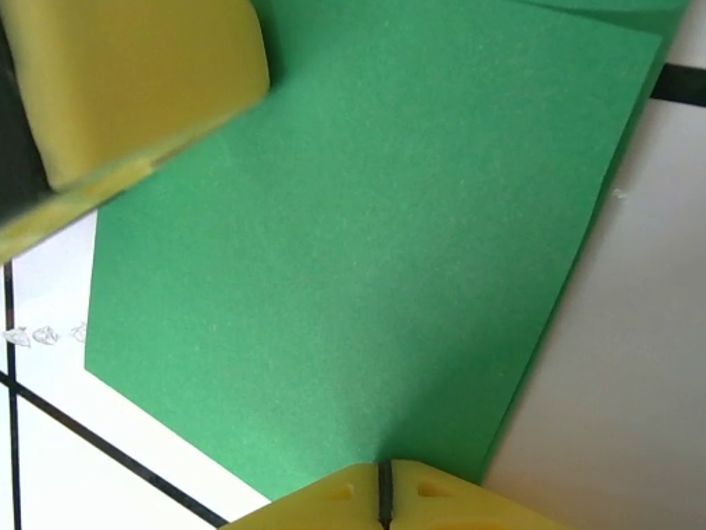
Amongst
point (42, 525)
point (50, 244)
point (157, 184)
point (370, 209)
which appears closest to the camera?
point (370, 209)

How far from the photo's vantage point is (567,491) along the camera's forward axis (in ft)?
0.25

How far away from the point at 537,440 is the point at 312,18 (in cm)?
7.1

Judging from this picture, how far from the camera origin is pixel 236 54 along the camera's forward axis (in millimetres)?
80

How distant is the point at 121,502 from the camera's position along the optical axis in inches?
5.32

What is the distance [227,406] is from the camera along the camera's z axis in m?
0.11

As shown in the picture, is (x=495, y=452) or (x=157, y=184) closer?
(x=495, y=452)

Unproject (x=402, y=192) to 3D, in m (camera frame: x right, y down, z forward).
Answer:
(0.007, -0.011, 0.082)

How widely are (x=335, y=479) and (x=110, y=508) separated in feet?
0.29

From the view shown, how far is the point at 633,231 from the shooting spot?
0.07 metres

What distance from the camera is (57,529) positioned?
155 mm

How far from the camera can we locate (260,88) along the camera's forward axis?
0.08 metres

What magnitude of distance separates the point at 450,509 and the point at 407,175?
0.154 ft

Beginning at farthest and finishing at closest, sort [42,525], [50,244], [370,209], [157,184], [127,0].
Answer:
[42,525], [50,244], [157,184], [370,209], [127,0]

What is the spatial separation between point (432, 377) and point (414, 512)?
2.1 centimetres

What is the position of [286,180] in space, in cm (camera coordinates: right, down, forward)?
(-1.1, -1.4, 9.2)

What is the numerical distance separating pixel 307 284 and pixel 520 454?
43mm

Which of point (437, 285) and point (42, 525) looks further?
point (42, 525)

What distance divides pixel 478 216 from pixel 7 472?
16.4cm

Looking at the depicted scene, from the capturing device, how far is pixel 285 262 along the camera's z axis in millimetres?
96

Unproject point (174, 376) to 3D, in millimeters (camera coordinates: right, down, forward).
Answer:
(-37, 23, 115)

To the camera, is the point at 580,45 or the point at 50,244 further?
the point at 50,244

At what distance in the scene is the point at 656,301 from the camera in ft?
0.22
